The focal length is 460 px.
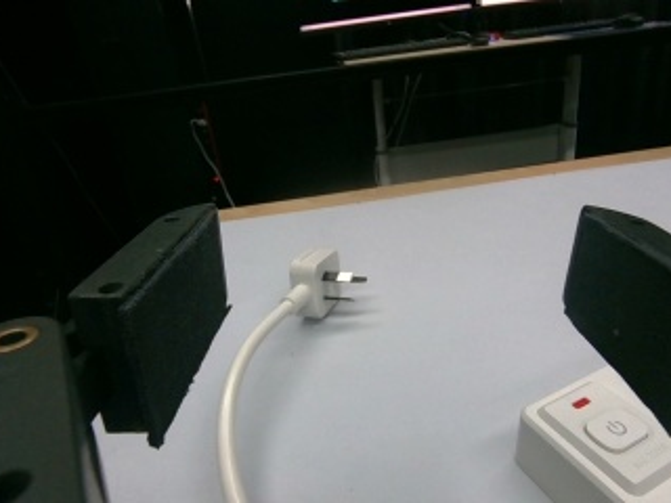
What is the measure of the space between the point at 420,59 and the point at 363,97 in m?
0.65

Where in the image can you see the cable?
(229, 399)

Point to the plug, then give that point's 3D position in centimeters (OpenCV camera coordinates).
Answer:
(319, 283), at (-0.9, 1.9, 26.3)

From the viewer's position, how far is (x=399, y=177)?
6.508 feet

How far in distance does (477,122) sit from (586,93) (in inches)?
24.20

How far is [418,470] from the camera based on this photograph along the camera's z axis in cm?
17.2

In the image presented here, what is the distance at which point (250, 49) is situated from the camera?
6.451 ft

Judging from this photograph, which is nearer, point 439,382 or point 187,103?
point 439,382

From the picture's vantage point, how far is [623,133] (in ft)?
7.26

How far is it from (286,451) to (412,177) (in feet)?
6.17

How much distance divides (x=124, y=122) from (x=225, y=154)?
1.550 ft

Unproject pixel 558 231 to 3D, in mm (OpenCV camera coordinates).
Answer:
(172, -15, 339)

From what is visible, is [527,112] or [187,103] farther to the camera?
[527,112]

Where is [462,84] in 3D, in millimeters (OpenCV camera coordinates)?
(562, -737, 1978)

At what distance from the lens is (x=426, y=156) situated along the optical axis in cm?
195.4

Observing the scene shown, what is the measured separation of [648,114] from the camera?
216.4 centimetres

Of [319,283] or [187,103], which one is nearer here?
[319,283]

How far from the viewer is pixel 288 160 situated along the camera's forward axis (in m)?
2.00

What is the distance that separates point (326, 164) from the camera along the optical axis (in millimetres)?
1981
